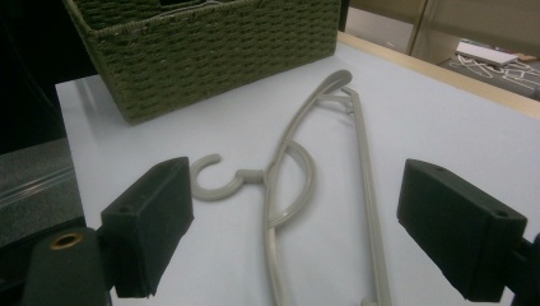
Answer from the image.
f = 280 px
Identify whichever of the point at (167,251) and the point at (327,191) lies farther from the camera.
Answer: the point at (327,191)
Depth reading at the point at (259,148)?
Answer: roughly 319 mm
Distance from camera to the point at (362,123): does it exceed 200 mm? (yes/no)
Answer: yes
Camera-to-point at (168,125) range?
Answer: roughly 360 mm
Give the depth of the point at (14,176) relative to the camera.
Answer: roughly 1236 mm
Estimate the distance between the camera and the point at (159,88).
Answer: roughly 357 mm
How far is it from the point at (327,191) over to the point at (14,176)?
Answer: roughly 1544 mm
